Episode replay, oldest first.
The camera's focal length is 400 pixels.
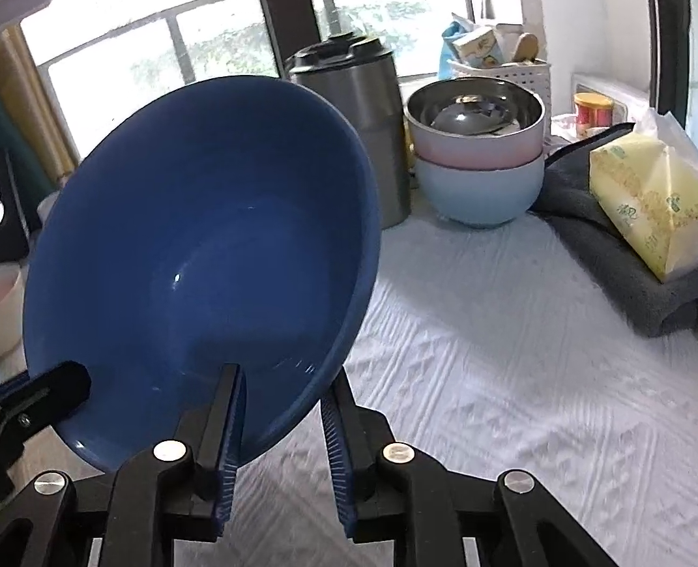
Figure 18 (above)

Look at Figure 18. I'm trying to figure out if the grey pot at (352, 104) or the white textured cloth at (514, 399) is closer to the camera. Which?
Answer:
The white textured cloth.
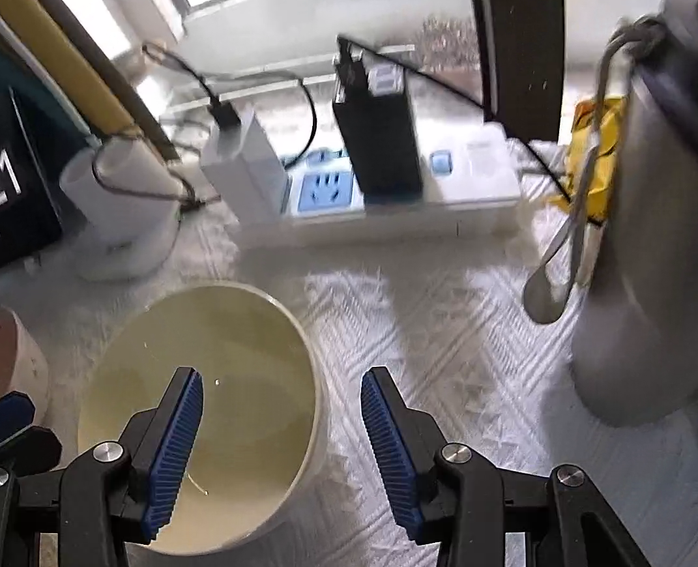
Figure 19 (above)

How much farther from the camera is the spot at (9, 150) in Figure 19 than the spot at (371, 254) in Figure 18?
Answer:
15.7 cm.
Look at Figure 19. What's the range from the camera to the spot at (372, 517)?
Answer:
16.4 cm.
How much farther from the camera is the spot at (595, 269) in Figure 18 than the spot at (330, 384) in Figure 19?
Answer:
5.8 cm.
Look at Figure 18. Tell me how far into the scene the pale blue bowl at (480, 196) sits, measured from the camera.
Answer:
29.1 cm.
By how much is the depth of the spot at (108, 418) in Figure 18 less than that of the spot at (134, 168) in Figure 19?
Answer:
12.0 cm.
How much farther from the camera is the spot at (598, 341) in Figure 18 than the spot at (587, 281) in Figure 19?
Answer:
3.4 cm.
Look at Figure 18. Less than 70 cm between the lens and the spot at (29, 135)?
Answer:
Yes.
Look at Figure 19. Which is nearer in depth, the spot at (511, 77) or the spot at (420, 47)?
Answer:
The spot at (511, 77).
